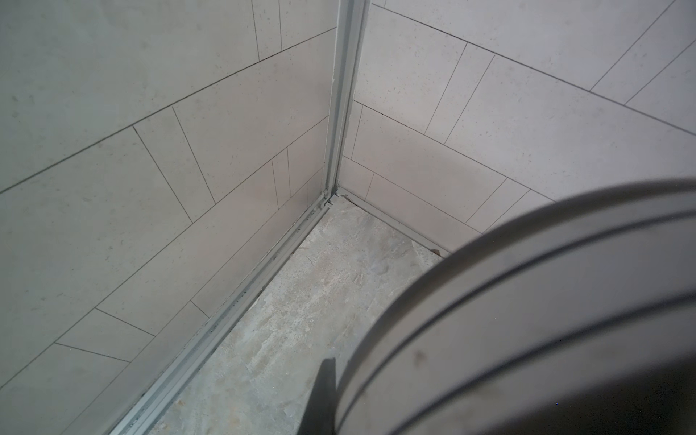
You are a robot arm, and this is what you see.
Out of pixel (444, 157) and pixel (390, 20), closest to the camera is pixel (390, 20).
Pixel (429, 165) sits 17.9 inches from the camera.
Going straight from pixel (197, 327) to pixel (594, 168) covers 25.4 inches.
Of pixel (197, 327) and pixel (594, 168), the camera is closer to pixel (594, 168).
